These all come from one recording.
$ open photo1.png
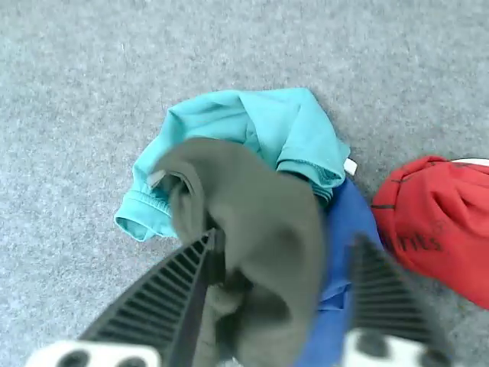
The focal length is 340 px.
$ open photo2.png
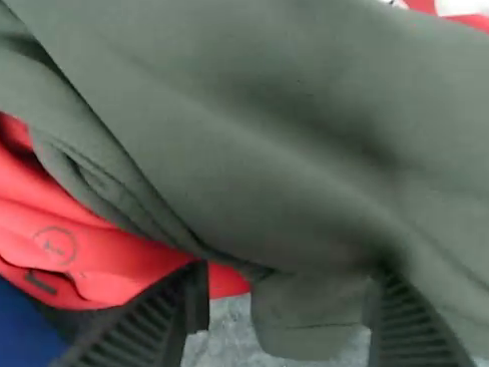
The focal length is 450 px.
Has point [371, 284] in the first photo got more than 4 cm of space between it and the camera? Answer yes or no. yes
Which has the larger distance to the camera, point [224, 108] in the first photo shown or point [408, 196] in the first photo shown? That's point [224, 108] in the first photo shown.
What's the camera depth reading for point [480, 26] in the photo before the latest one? Around 35.3 cm.
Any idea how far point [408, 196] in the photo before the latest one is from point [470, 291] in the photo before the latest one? Somewhere around 8.3 cm.
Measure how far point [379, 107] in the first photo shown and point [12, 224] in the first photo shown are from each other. The distance is about 38.3 cm.
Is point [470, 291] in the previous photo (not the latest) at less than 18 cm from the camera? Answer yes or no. no
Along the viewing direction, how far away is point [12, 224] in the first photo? Close to 34.7 cm.
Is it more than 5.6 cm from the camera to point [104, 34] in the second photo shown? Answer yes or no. yes
